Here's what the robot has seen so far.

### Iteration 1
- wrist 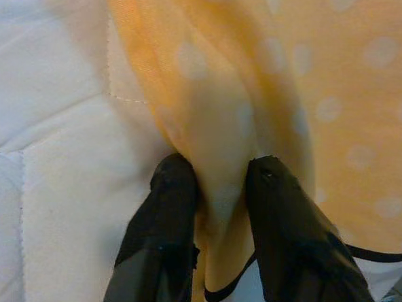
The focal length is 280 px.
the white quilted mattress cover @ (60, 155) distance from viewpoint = 9.1 cm

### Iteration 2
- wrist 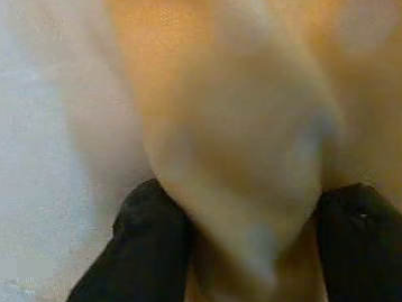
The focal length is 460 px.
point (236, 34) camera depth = 7.1 cm
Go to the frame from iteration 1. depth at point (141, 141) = 9.3 cm
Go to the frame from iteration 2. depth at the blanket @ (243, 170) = 7.8 cm
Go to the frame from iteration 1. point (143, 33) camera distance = 7.9 cm
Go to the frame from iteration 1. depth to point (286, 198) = 7.0 cm
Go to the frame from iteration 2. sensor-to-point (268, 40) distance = 7.2 cm
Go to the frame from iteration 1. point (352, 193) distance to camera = 11.7 cm
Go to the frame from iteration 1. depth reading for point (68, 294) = 9.5 cm
